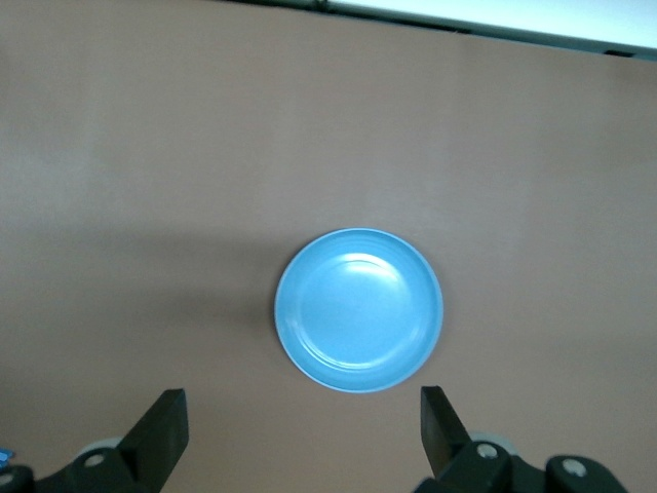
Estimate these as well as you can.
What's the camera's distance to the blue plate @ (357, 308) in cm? 48.8 cm
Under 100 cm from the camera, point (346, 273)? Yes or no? yes
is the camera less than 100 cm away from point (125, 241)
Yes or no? yes
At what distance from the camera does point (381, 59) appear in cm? 48.2 cm
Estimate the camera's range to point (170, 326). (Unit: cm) 48.9 cm
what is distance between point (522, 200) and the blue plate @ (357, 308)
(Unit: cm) 24.4 cm
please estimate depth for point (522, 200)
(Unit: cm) 49.1 cm
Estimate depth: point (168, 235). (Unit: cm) 48.5 cm
